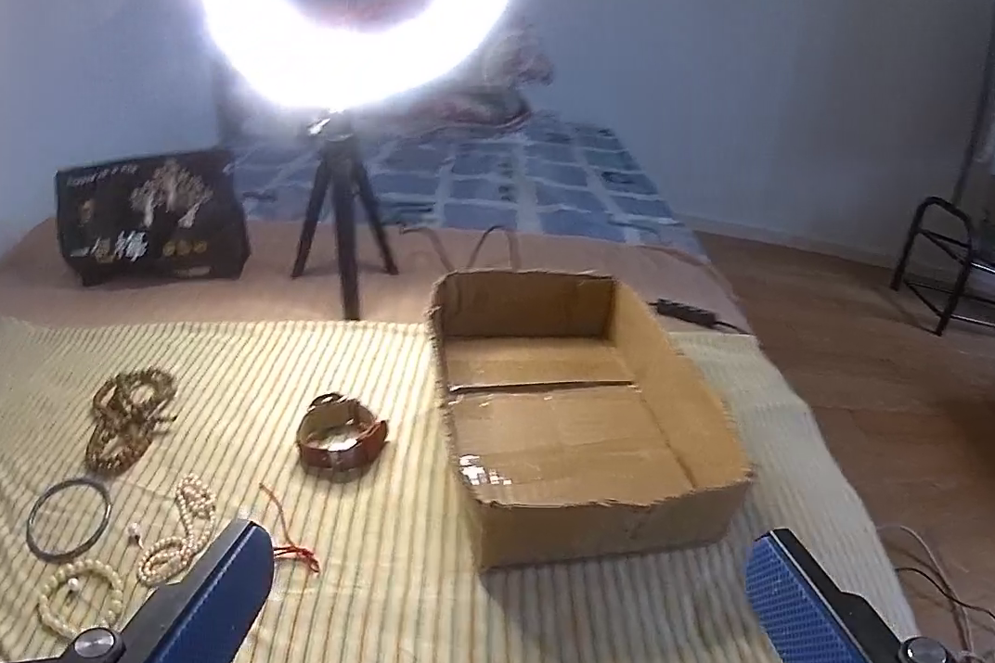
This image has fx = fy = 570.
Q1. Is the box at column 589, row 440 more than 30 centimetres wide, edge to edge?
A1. nope

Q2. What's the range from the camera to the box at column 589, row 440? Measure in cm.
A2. It's roughly 41.0 centimetres from the lens.

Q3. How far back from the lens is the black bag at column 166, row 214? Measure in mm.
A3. About 537 millimetres from the camera.

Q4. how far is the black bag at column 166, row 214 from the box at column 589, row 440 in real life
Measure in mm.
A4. 501 millimetres

